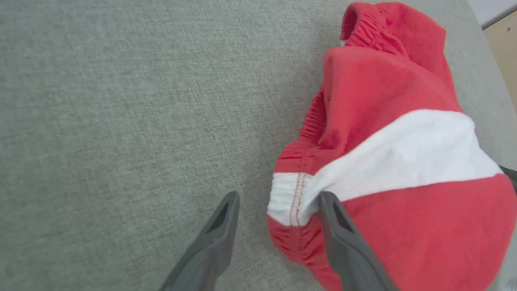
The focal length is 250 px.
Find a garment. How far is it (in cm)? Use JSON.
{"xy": [386, 150], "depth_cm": 11.0}
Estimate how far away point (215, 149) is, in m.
0.12
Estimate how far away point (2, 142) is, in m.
0.08
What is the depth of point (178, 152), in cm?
10.8
